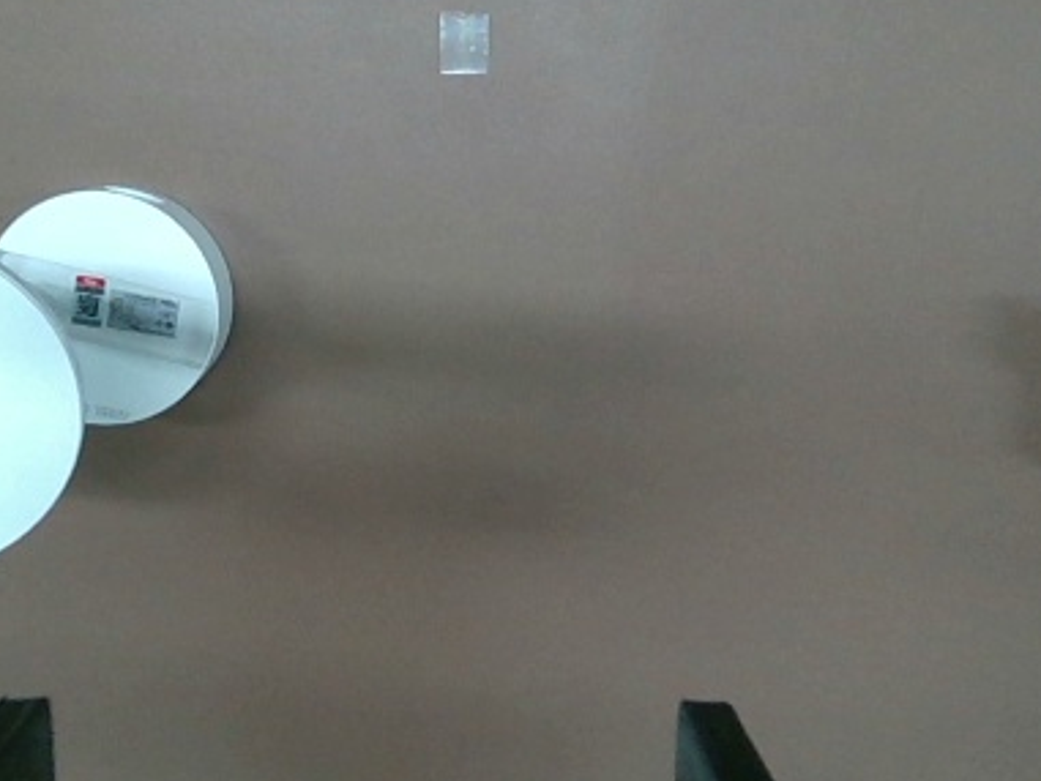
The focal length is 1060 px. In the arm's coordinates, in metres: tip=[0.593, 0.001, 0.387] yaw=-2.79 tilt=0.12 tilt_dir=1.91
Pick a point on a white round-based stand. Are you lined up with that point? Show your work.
White round-based stand: at (127, 266)
Going straight down, the gripper lands at: (415, 285)
Gap right in the picture ≈ -0.140 m
Gap up in the picture ≈ 0.017 m
Picture right, in the arm's axes = (cos(yaw), sin(yaw)) = (cos(-2.79), sin(-2.79)) = (-0.939, -0.344)
Picture up, in the arm's axes = (-sin(yaw), cos(yaw)) = (0.344, -0.939)
Move = gap right × picture right + gap up × picture up = -0.140 × (-0.939, -0.344) + 0.017 × (0.344, -0.939) = (0.137, 0.032) m
New position = tip + move = (0.593, 0.001) + (0.137, 0.032) = (0.730, 0.033) m
Length of the move = √(0.137² + 0.032²) = 0.141 m
Lined up (within 0.02 m)? 0.141 ≥ 0.02, so no
